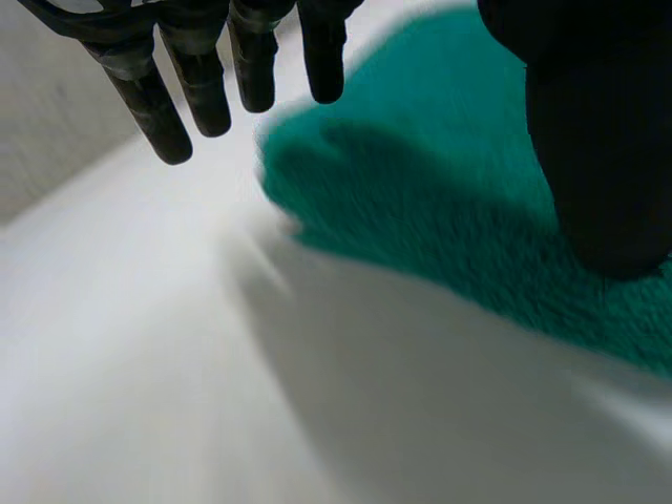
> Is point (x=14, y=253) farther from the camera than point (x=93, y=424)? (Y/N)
Y
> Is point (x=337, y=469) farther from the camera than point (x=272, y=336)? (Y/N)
N
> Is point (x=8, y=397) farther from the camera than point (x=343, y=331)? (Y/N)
Y
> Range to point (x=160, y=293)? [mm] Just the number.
250
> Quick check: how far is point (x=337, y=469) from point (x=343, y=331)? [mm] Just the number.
53
